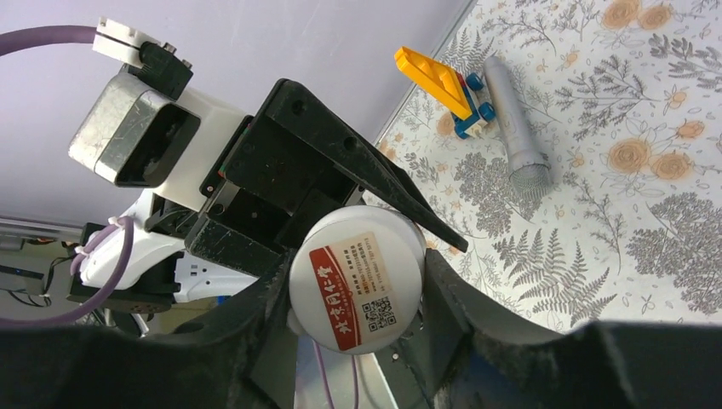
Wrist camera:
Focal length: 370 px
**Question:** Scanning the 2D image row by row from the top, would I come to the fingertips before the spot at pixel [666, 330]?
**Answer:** yes

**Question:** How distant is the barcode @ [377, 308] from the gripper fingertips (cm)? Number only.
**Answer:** 4.0

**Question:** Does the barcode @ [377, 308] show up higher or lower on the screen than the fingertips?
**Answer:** lower

